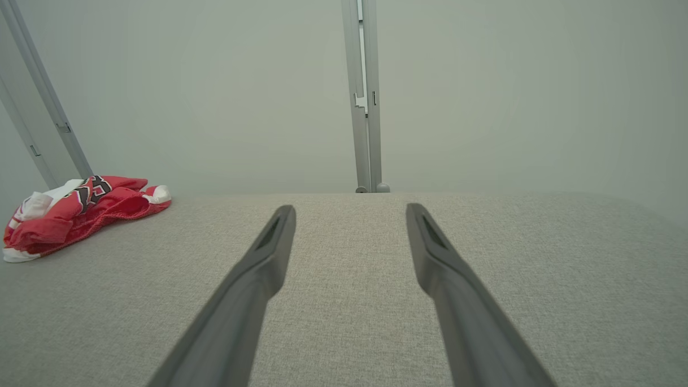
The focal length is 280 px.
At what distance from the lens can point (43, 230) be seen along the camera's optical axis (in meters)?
0.365

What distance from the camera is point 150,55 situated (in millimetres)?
682

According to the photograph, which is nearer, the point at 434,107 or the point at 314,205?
the point at 314,205

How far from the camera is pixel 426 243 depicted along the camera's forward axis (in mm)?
90

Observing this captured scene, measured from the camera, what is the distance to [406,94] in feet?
2.050

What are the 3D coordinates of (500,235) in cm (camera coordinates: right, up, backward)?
(19.1, -5.2, -34.0)

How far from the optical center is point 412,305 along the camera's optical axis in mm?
259

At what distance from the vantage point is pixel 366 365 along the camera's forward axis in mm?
217

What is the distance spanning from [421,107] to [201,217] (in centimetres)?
50.8

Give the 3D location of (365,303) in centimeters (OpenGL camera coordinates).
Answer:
(2.1, -10.5, -26.6)

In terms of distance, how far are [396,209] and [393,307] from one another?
0.178 metres

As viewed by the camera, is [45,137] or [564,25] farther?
[45,137]

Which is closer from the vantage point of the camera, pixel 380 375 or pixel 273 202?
pixel 380 375

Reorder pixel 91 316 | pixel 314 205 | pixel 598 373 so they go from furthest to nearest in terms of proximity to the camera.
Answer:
1. pixel 314 205
2. pixel 91 316
3. pixel 598 373

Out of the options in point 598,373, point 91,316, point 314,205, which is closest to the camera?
point 598,373

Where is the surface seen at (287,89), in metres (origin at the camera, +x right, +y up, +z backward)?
(-0.138, 0.252, -0.669)

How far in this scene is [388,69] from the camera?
1.991 feet

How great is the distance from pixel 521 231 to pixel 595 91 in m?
0.420

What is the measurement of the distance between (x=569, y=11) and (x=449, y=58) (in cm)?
21.7

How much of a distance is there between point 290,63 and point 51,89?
763mm

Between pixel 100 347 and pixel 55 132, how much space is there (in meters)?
0.939

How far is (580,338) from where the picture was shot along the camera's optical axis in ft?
0.715

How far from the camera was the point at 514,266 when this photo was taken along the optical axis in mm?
291
